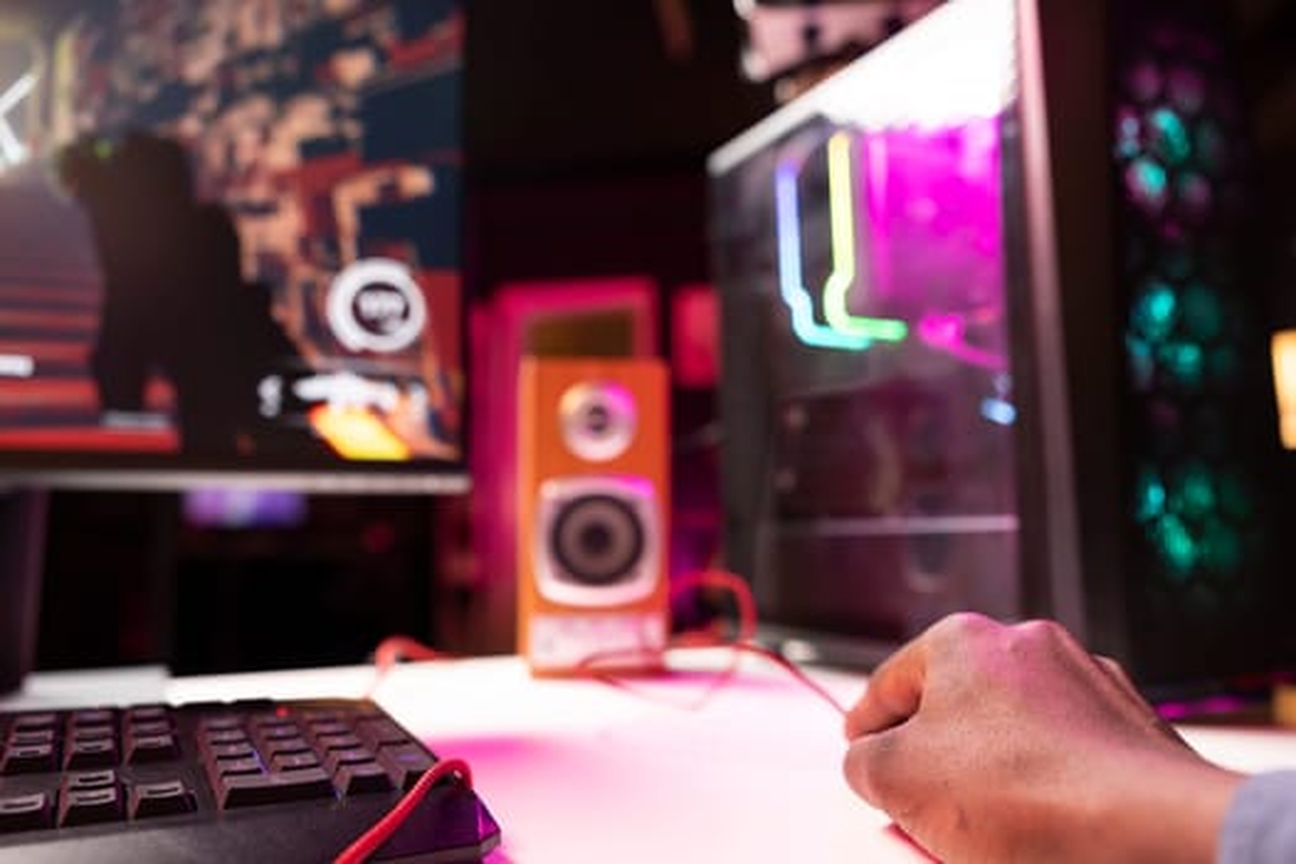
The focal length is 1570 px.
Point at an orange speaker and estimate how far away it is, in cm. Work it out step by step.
Pixel: (593, 512)
Opposite edges: (591, 662), (593, 359)
Span in the image = √((593 - 591)² + (662 - 359)²) = 303 px
True span ≈ 18.6 cm
Depth = focal length · true span / span in the image = 1570 · 18.6 / 303 = 96.4 cm
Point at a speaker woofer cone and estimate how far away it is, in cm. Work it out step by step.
Pixel: (598, 539)
Opposite edges: (554, 524), (643, 554)
Span in the image = √((643 - 554)² + (554 - 524)²) = 94 px
True span ≈ 5.7 cm
Depth = focal length · true span / span in the image = 1570 · 5.7 / 94 = 95.2 cm
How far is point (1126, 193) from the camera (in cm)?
81.0
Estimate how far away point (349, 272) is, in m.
0.90
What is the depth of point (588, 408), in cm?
96.6
